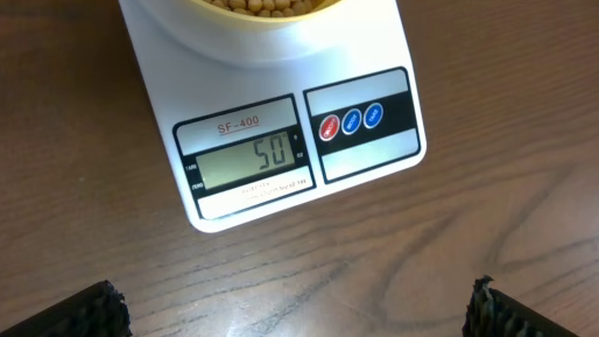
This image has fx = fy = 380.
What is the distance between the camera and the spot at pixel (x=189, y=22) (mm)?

175 mm.

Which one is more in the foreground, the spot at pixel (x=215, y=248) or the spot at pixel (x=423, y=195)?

The spot at pixel (x=215, y=248).

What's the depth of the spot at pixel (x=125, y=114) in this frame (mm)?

209 mm.

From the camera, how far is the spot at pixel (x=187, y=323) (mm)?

216 mm.

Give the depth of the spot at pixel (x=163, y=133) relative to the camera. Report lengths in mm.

194 mm.

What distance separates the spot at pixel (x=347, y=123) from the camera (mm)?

222 mm.

